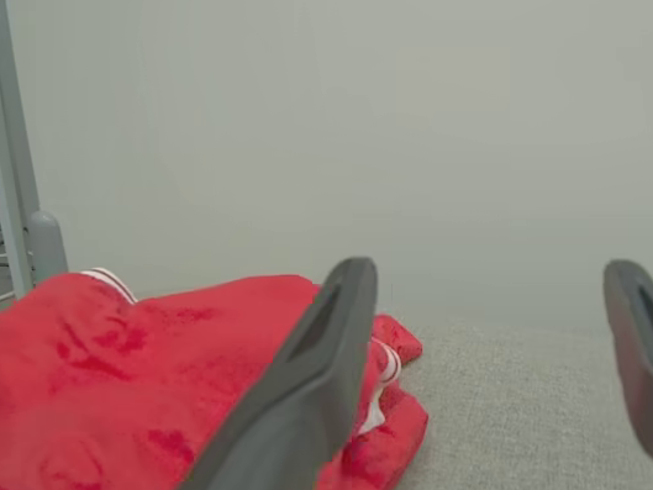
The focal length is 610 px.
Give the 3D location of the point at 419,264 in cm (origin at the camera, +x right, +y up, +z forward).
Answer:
(10.5, -2.4, 70.0)

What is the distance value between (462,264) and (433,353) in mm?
337

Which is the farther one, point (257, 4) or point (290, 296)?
point (257, 4)

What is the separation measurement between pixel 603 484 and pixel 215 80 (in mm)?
594

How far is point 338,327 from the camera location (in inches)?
3.54

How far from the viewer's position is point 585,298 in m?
0.628

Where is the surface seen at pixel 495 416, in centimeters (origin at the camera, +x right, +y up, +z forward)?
(8.3, -8.7, 29.6)

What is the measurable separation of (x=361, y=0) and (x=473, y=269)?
12.02 inches

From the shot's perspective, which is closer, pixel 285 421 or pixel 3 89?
pixel 285 421

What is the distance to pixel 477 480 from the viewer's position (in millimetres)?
258

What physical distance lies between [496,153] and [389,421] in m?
0.415

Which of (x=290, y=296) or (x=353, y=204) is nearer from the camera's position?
(x=290, y=296)

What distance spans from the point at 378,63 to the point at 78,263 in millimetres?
499

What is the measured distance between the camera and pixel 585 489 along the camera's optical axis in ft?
0.800

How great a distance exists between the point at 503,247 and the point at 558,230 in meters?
0.066

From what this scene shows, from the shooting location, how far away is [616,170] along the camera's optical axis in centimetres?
56.3

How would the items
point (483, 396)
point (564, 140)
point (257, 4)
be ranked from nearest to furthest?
point (483, 396) → point (564, 140) → point (257, 4)

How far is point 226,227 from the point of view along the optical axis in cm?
78.6

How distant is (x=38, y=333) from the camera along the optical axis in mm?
348

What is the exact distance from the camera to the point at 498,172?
24.32 inches

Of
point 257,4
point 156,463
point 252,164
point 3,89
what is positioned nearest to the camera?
point 156,463

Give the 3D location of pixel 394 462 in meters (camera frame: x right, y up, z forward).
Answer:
(0.027, -0.087, 0.244)

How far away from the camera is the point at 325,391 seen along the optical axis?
82 millimetres
